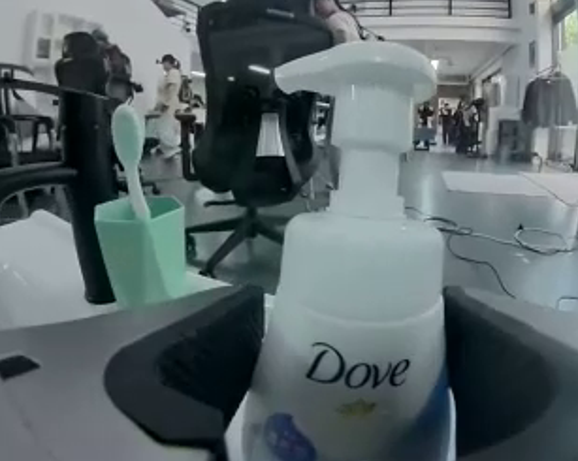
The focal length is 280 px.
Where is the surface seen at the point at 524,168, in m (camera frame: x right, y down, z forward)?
(3.483, -0.747, 3.296)

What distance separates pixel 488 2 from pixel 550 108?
9.998 feet

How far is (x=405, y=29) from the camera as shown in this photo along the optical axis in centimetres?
442.2

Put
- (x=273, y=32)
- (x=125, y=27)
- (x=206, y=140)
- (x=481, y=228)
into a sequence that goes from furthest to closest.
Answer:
(x=125, y=27) > (x=481, y=228) > (x=206, y=140) > (x=273, y=32)

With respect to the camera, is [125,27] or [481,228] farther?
[125,27]

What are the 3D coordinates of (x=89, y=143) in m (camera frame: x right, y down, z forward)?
(-0.169, -0.061, 0.216)

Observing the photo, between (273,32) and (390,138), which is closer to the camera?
(390,138)

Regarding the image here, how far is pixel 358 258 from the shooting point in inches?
2.82

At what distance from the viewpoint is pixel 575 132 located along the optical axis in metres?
2.71

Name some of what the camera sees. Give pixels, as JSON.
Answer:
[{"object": "bottle", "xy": [347, 324]}]

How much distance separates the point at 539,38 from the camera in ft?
9.23

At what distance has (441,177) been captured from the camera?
9.688 ft

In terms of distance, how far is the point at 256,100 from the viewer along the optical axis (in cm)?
96.6

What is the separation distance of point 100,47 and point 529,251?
2829 millimetres

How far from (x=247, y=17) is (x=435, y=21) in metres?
5.56

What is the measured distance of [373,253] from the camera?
71 millimetres

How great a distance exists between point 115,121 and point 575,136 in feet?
16.56

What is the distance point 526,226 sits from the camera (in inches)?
60.45
